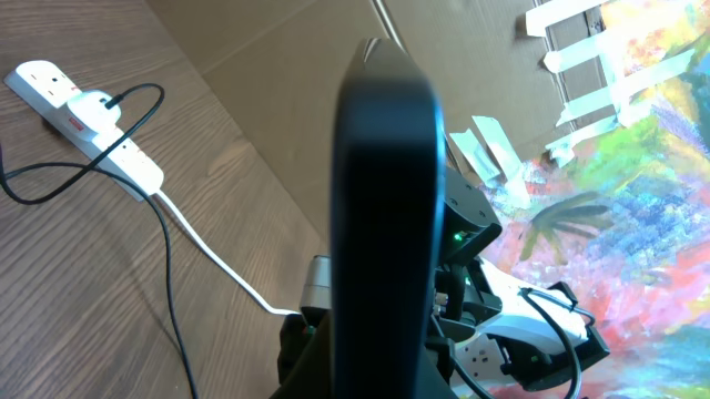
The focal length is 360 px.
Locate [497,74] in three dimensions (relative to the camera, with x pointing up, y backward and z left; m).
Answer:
(0.300, -0.859, -0.338)

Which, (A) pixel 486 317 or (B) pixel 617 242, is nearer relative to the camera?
(A) pixel 486 317

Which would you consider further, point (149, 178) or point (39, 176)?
point (149, 178)

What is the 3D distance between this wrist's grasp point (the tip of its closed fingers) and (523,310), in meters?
0.33

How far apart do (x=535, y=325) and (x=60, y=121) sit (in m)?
0.60

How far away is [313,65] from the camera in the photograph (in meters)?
0.84

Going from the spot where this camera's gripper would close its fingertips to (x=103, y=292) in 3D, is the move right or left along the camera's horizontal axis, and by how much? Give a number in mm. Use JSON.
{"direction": "left", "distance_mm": 287}

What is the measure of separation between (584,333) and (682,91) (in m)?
0.83

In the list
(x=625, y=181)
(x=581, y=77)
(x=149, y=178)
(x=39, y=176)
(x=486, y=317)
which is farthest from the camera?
(x=625, y=181)

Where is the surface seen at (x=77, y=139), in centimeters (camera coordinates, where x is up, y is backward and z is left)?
(7.8, -45.6, 35.6)

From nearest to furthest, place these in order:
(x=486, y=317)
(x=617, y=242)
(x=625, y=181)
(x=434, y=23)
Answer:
1. (x=486, y=317)
2. (x=434, y=23)
3. (x=625, y=181)
4. (x=617, y=242)

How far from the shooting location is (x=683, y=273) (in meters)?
1.15

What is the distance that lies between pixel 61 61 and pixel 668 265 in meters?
1.60

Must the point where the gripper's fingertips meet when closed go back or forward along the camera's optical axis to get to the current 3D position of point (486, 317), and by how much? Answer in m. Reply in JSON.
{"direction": "forward", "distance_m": 0.223}

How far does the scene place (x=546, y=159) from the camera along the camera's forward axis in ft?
3.17

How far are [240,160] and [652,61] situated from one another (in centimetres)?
99.7

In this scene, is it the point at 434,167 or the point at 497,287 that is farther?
the point at 497,287

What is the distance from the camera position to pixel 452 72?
85.4 centimetres

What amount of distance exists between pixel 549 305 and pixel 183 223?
523 millimetres

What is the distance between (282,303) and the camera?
72.6cm

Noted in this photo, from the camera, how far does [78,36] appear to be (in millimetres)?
553

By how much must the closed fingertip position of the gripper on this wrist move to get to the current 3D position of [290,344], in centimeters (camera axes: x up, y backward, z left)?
(-4.9, -11.0, 3.7)

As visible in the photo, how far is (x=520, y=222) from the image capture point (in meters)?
1.07

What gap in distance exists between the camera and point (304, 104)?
0.88 metres

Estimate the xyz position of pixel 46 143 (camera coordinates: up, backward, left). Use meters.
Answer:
(0.068, -0.427, 0.371)

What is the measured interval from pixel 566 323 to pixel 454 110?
0.62m

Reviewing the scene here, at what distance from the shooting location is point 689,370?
1361 mm
